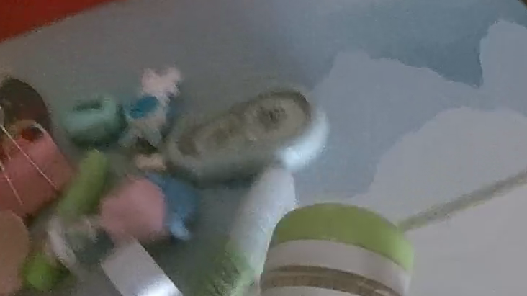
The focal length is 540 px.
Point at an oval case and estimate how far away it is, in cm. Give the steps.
Pixel: (249, 135)
Endpoints: (161, 153), (326, 120)
Size in the image = √((326 − 161)² + (153 − 120)²) = 168 px
Actual size ≈ 8.4 cm
Depth = focal length × actual size ÷ size in the image = 540 × 8.4 ÷ 168 = 27.0 cm
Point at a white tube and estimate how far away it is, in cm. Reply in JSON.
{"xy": [249, 243], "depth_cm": 22.5}
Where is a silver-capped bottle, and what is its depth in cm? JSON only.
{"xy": [134, 292], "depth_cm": 19.7}
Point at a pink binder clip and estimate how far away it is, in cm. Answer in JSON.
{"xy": [26, 168], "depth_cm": 26.6}
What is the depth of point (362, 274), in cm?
13.7
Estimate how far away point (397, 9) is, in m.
0.33
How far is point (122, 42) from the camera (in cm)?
34.9
